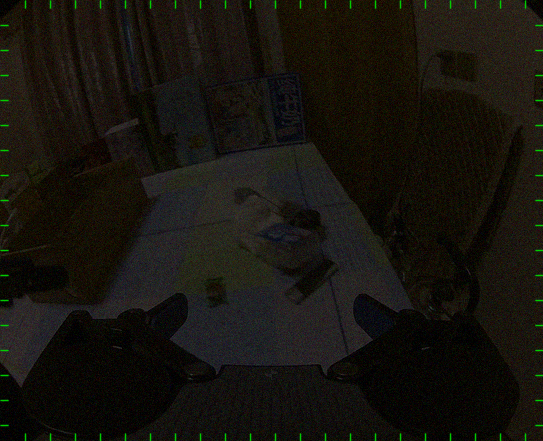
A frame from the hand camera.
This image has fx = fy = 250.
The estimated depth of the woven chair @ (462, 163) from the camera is 22 in.
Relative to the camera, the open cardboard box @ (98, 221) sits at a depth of 15 in.
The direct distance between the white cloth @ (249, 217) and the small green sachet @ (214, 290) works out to 5 in.
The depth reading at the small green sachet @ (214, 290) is 13 in.
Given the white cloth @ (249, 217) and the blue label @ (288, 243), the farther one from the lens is the white cloth.
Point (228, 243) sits 17 in from the camera.
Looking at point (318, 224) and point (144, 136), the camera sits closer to point (318, 224).
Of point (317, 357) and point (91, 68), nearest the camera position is point (317, 357).
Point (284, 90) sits 25 in from the camera.
